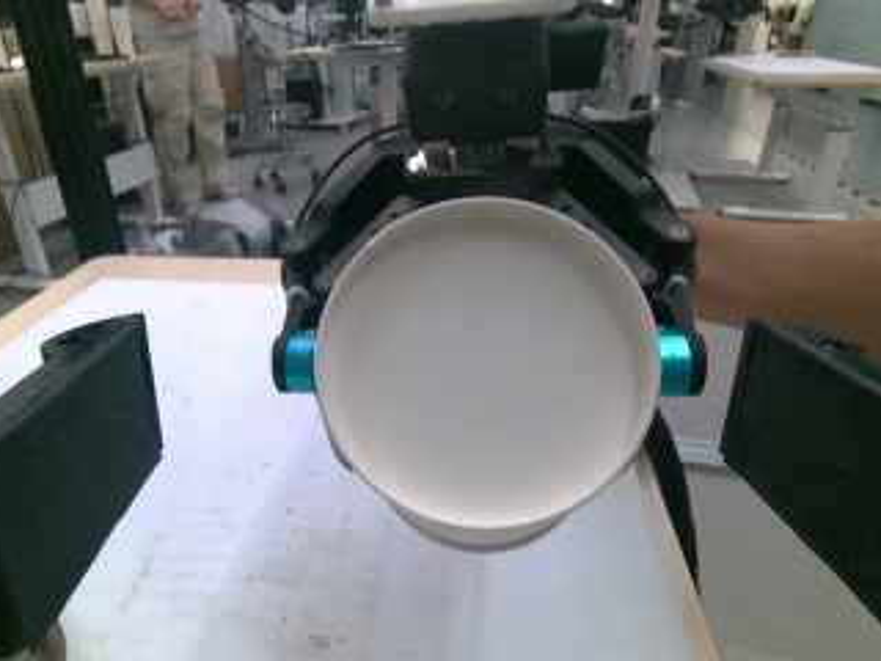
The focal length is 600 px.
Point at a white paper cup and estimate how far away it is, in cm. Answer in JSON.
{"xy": [488, 364], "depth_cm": 12.4}
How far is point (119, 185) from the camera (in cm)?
239.4
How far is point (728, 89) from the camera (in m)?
3.845
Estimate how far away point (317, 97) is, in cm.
440.8
